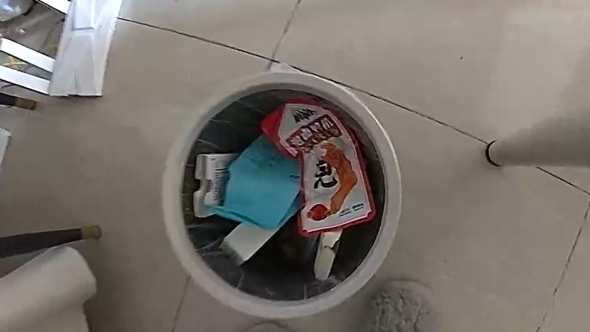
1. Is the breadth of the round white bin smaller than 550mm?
yes
